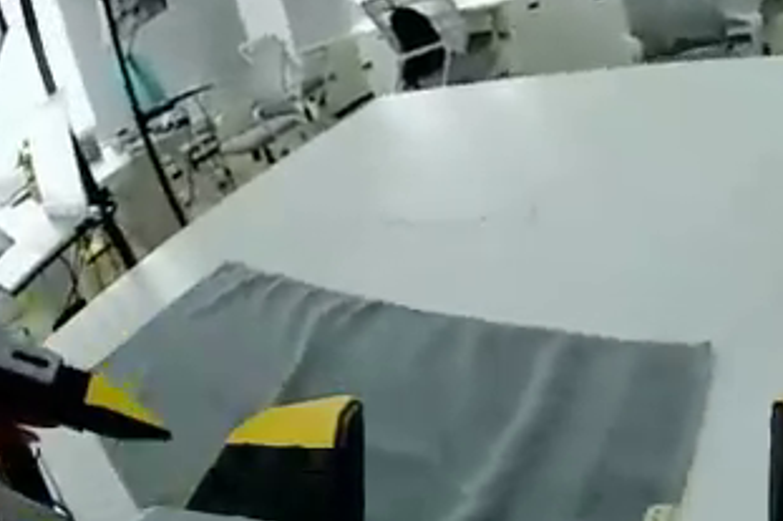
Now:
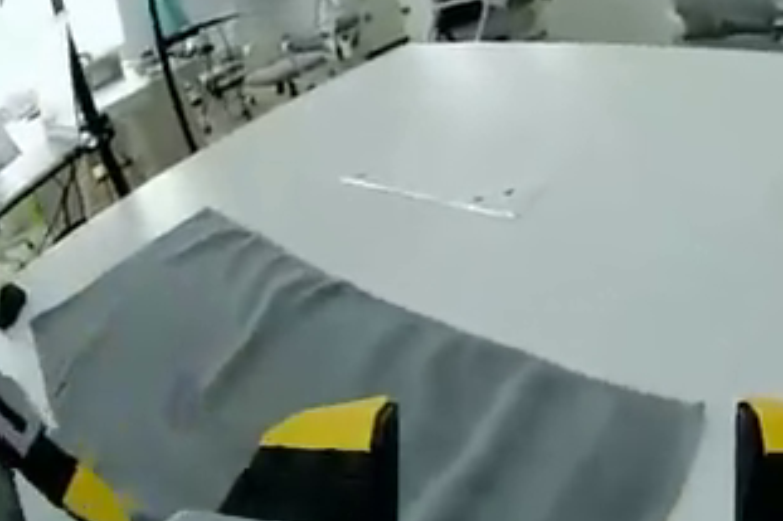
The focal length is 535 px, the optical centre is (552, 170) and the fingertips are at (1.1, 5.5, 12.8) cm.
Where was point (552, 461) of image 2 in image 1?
[592, 408]
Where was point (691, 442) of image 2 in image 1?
[706, 374]
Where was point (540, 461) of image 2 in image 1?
[581, 410]
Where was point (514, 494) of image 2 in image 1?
[565, 438]
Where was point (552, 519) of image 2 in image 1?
[602, 450]
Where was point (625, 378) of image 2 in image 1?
[638, 334]
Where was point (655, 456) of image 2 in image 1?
[678, 389]
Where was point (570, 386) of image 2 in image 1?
[595, 348]
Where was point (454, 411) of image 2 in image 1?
[502, 384]
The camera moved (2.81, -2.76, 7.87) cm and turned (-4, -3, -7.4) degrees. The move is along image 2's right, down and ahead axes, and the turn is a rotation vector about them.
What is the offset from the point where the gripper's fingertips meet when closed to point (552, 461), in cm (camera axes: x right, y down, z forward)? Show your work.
Same point in image 1: (592, 408)
Lens distortion: too large to triangulate
Depth by eye ~ 29.2 cm
Right of the camera ~ 0.0 cm
Down from the camera ~ 17.8 cm
From the fingertips = (right, down, depth) - fingertips = (0.0, 17.8, 29.2) - (1.1, 5.5, 12.8) = (-1.1, 12.3, 16.4) cm
Would the fingertips close on that exact spot? no
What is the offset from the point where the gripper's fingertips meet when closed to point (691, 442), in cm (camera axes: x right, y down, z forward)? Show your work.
Same point in image 1: (706, 374)
Lens distortion: too large to triangulate
Depth by eye ~ 29.0 cm
Right of the camera ~ 8.5 cm
Down from the camera ~ 16.8 cm
From the fingertips = (right, down, depth) - fingertips = (8.5, 16.8, 29.0) - (1.1, 5.5, 12.8) = (7.4, 11.3, 16.2) cm
Would the fingertips close on that exact spot? no
